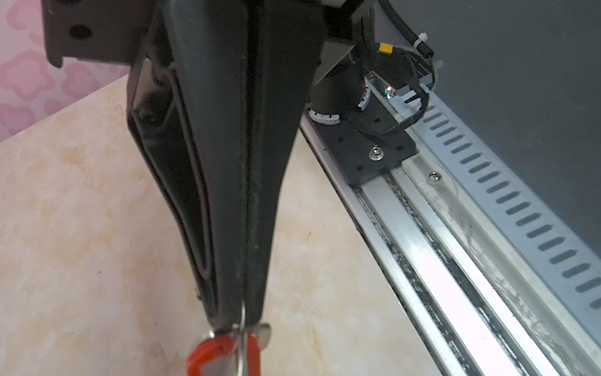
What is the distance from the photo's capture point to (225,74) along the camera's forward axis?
0.099 m

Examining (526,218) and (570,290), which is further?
(526,218)

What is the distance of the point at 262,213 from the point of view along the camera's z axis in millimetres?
105

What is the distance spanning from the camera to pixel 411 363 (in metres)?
0.314

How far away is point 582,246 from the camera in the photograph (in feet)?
1.098

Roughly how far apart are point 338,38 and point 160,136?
69 mm

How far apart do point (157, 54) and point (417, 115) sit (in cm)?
32.4

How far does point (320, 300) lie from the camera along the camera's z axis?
0.350m

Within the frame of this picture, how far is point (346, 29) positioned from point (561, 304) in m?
0.264

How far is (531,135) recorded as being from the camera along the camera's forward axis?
1.284 feet

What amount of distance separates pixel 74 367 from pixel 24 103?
0.476 metres

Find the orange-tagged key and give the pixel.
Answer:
(204, 366)

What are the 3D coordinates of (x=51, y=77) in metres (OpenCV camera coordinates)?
(-0.422, -0.174, 0.615)

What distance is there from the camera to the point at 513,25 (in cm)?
46.4

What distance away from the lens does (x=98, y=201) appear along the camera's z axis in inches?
18.19

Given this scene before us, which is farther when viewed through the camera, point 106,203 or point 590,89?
point 106,203

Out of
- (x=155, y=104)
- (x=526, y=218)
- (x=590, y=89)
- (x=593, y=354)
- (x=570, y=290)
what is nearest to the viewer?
(x=155, y=104)

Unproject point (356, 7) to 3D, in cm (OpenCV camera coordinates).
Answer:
(1.8, -5.7, 14.1)
